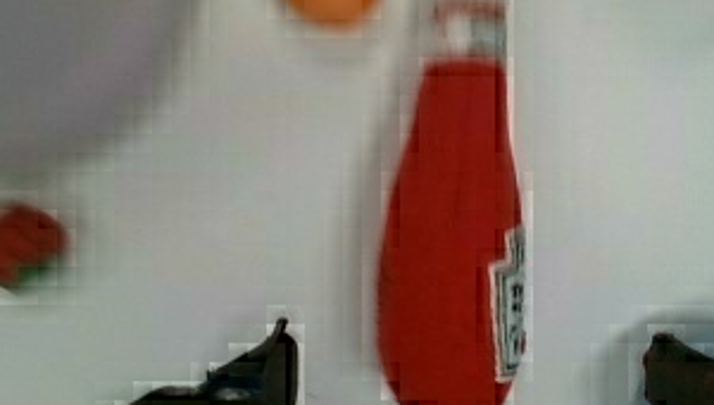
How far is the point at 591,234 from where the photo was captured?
341mm

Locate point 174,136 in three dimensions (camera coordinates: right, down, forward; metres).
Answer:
(-0.085, -0.031, 0.340)

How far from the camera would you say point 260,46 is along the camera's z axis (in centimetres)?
34.3

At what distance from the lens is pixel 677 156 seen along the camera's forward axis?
13.56 inches

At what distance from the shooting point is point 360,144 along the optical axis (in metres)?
0.34

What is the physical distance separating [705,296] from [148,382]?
25.8 centimetres

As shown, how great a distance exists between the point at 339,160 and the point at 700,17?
0.18 metres

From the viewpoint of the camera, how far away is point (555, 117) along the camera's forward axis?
0.34 metres

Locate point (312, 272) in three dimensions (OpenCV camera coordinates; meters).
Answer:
(-0.020, 0.033, 0.338)

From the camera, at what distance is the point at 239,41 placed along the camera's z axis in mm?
344

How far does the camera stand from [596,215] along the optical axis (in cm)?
34.2

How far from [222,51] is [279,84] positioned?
0.103 feet

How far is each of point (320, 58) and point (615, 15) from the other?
0.449ft

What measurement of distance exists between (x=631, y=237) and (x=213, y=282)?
0.19m

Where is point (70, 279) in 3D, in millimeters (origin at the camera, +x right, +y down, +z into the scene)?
(-134, 36, 337)

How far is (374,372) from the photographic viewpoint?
0.34 metres

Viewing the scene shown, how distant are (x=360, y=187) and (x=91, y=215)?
12.6 cm

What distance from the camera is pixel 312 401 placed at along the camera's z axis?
0.34 meters
